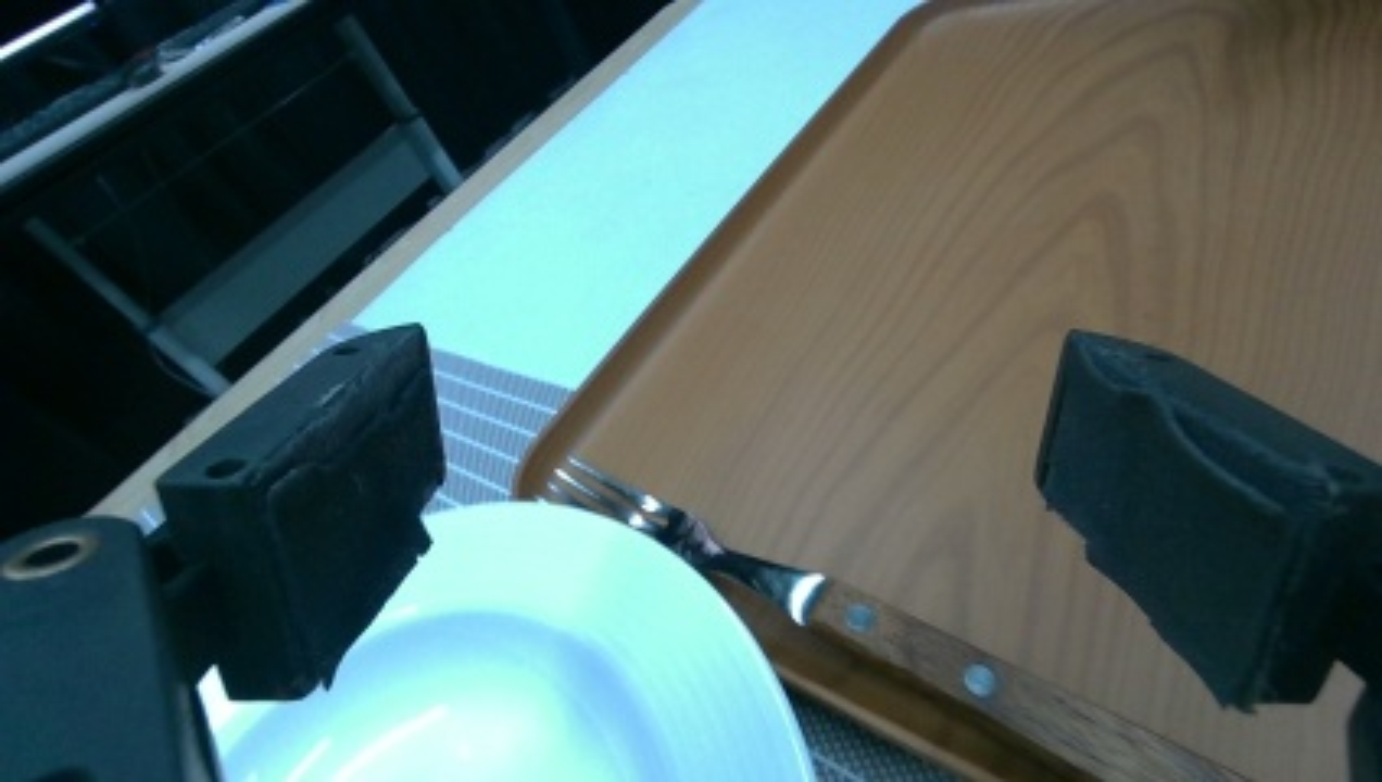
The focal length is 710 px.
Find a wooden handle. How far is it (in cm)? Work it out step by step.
Location: (1090, 741)
Edge pixels: (1007, 727), (1033, 674)
Size in pixels = √((1033 - 1007)² + (727 - 674)²) = 59 px
Physical size ≈ 1.1 cm
Depth = focal length · physical size / size in pixels = 710 · 1.1 / 59 = 13.2 cm
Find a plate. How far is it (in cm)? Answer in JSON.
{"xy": [555, 659], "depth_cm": 18.1}
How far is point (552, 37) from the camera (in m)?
1.75
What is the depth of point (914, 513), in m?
0.19
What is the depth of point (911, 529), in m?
0.19
